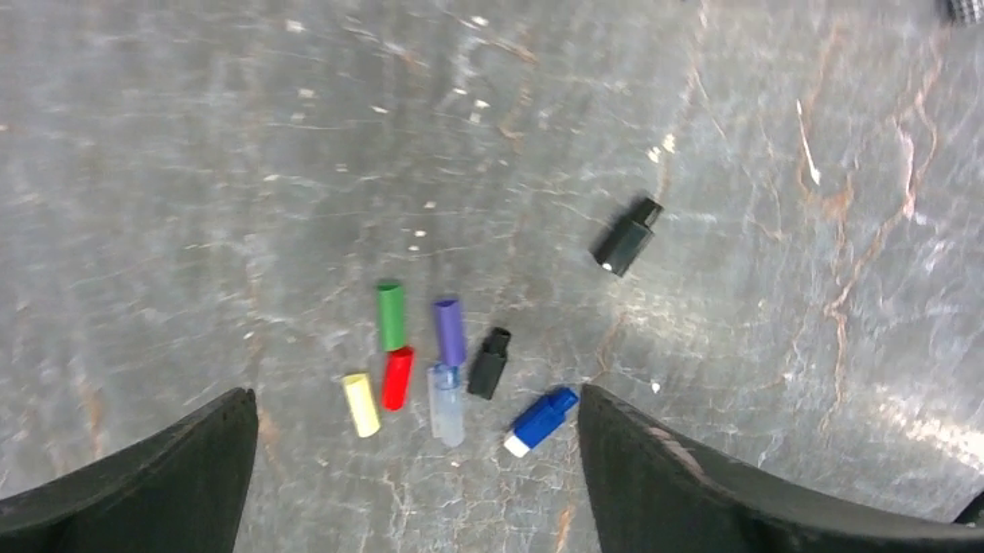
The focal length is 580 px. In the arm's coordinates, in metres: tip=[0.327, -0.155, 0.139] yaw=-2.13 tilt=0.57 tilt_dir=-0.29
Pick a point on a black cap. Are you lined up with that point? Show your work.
Black cap: at (491, 359)
Going straight down, the gripper lands at: (464, 276)
Offset right in the picture ≈ 0.013 m
Offset up in the picture ≈ -0.036 m
Picture right, in the arm's axes = (cos(yaw), sin(yaw)) = (cos(-2.13), sin(-2.13)) = (-0.531, -0.848)
Picture up, in the arm's axes = (-sin(yaw), cos(yaw)) = (0.848, -0.531)
Move = offset right * picture right + offset up * picture up = 0.013 * (-0.531, -0.848) + (-0.036) * (0.848, -0.531) = (-0.037, 0.008) m
Target = tip + move = (0.327, -0.155) + (-0.037, 0.008) = (0.290, -0.147) m
Distance to move = sqrt((-0.037)^2 + 0.008^2) = 0.038 m
Lined up (within 0.02 m)? 0.038 >= 0.02, so no
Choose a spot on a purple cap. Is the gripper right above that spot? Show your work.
Purple cap: at (448, 308)
Going straight down, the gripper lands at: (464, 276)
Offset right in the picture ≈ -0.006 m
Offset up in the picture ≈ -0.012 m
Picture right, in the arm's axes = (cos(yaw), sin(yaw)) = (cos(-2.13), sin(-2.13)) = (-0.531, -0.848)
Picture up, in the arm's axes = (-sin(yaw), cos(yaw)) = (0.848, -0.531)
Move = offset right * picture right + offset up * picture up = -0.006 * (-0.531, -0.848) + (-0.012) * (0.848, -0.531) = (-0.007, 0.011) m
Target = tip + move = (0.327, -0.155) + (-0.007, 0.011) = (0.320, -0.144) m
Distance to move = sqrt((-0.007)^2 + 0.011^2) = 0.013 m
Lined up (within 0.02 m)? 0.013 < 0.02, so yes
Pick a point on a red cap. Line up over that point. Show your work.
Red cap: at (399, 359)
Going straight down, the gripper lands at: (464, 276)
Offset right in the picture ≈ -0.029 m
Offset up in the picture ≈ -0.038 m
Picture right, in the arm's axes = (cos(yaw), sin(yaw)) = (cos(-2.13), sin(-2.13)) = (-0.531, -0.848)
Picture up, in the arm's axes = (-sin(yaw), cos(yaw)) = (0.848, -0.531)
Move = offset right * picture right + offset up * picture up = -0.029 * (-0.531, -0.848) + (-0.038) * (0.848, -0.531) = (-0.017, 0.045) m
Target = tip + move = (0.327, -0.155) + (-0.017, 0.045) = (0.310, -0.110) m
Distance to move = sqrt((-0.017)^2 + 0.045^2) = 0.048 m
Lined up before the move (within 0.02 m)? 0.048 >= 0.02, so no
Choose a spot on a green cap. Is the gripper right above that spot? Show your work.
Green cap: at (391, 296)
Going straight down, the gripper lands at: (464, 276)
Offset right in the picture ≈ -0.033 m
Offset up in the picture ≈ -0.008 m
Picture right, in the arm's axes = (cos(yaw), sin(yaw)) = (cos(-2.13), sin(-2.13)) = (-0.531, -0.848)
Picture up, in the arm's axes = (-sin(yaw), cos(yaw)) = (0.848, -0.531)
Move = offset right * picture right + offset up * picture up = -0.033 * (-0.531, -0.848) + (-0.008) * (0.848, -0.531) = (0.011, 0.032) m
Target = tip + move = (0.327, -0.155) + (0.011, 0.032) = (0.338, -0.123) m
Distance to move = sqrt(0.011^2 + 0.032^2) = 0.034 m
Lined up (within 0.02 m)? 0.034 >= 0.02, so no
